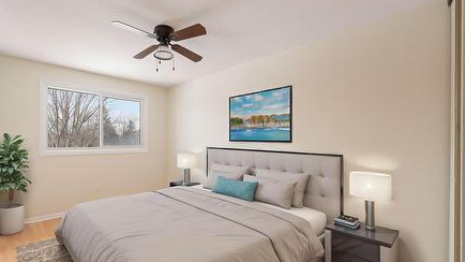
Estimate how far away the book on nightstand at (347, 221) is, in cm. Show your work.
Endpoints: (334, 218), (361, 225)
Real size ≈ 27.7 cm
Size in pixels = √((361 - 334)² + (225 - 218)²) = 28 px
Focal length ≈ 230 px
Distance from the camera = focal length · real size / size in pixels = 230 · 27.7 / 28 = 227.5 cm
